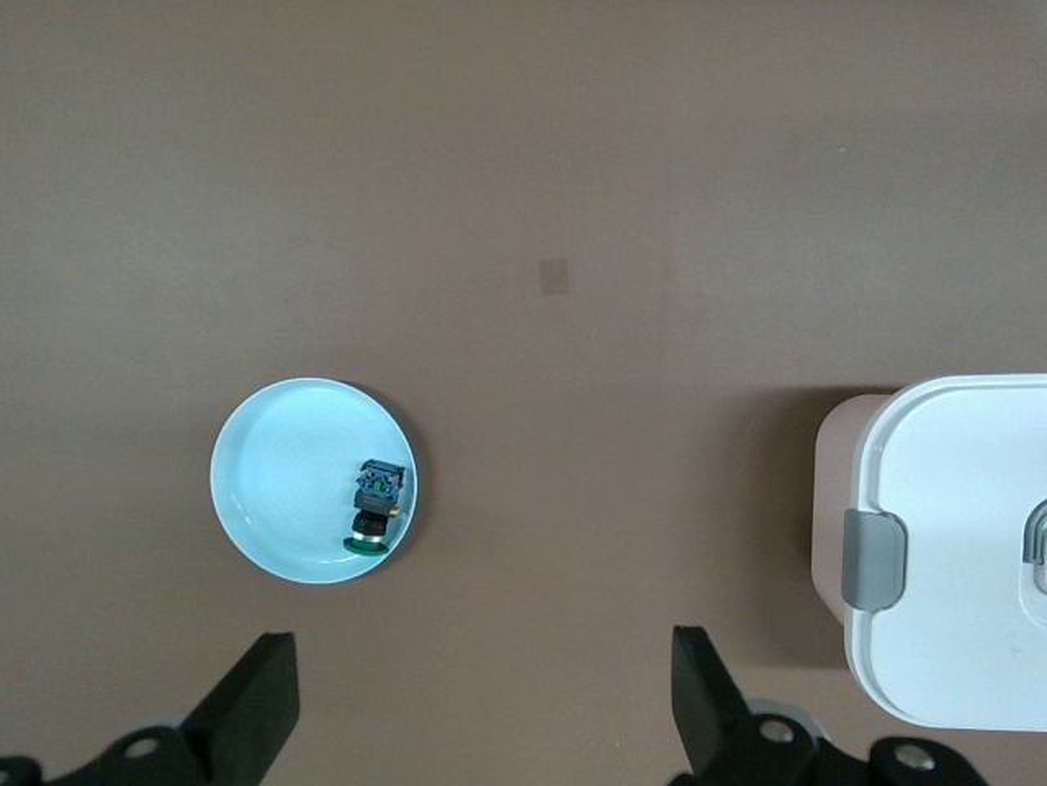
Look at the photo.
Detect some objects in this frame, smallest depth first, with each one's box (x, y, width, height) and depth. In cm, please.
1. white plastic storage box: [813, 375, 234, 355]; 40.3 cm
2. small toy figure: [344, 458, 62, 99]; 54.6 cm
3. light blue plate: [211, 378, 206, 207]; 57.2 cm

